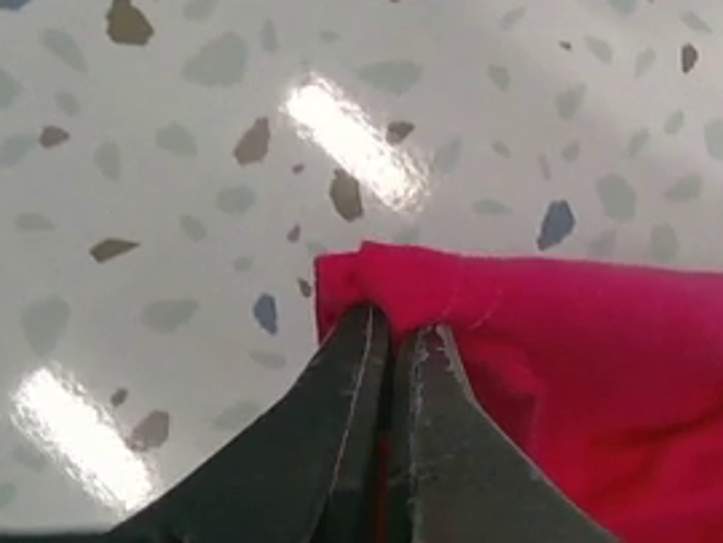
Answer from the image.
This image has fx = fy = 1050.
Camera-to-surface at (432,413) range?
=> 106 millimetres
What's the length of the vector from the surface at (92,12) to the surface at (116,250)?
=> 98 millimetres
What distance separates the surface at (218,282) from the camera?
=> 419 millimetres
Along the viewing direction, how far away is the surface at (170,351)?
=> 417 millimetres
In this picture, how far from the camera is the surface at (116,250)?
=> 420 millimetres
